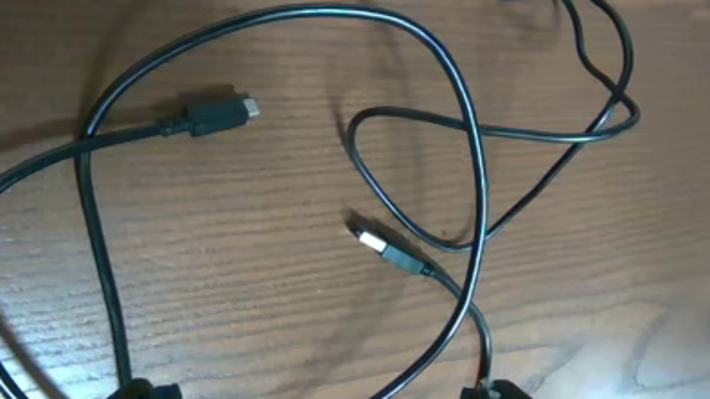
point x=105, y=310 z distance from camera (centimetres) = 18.8
distance from camera to point x=284, y=137 (centimetres) = 22.3
depth of point x=390, y=99 (centimetres) = 24.9
camera-to-point x=189, y=378 distance (centimetres) = 20.4
point x=263, y=380 to point x=390, y=99 straight line (centimetres) = 12.5
direct distance point x=462, y=254–point x=78, y=220 (centimetres) = 16.7
